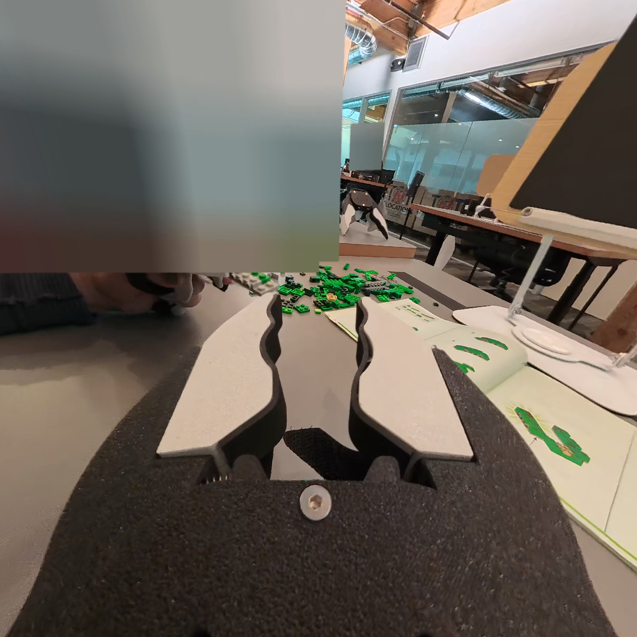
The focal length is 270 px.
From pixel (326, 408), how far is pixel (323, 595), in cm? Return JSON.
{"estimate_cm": 18.0}
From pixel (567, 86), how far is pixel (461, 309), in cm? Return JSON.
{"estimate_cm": 33.4}
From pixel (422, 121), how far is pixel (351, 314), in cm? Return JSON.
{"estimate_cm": 579.4}
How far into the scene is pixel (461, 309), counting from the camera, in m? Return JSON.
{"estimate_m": 0.471}
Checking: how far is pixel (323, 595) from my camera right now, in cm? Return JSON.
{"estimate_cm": 3.9}
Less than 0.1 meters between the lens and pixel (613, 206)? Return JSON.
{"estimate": false}
